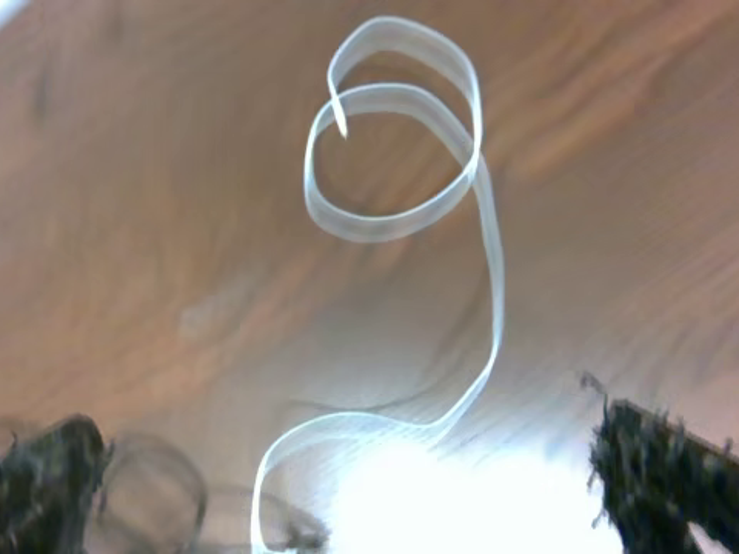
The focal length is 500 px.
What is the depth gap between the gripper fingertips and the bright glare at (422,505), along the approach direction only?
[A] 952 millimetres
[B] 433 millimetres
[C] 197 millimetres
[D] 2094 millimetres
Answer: [C]
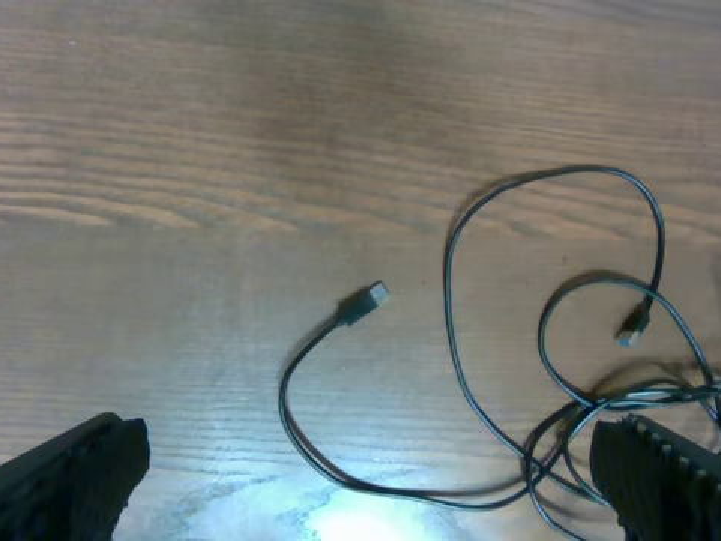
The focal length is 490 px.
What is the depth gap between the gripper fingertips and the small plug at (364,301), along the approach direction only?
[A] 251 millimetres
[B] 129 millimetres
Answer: [A]
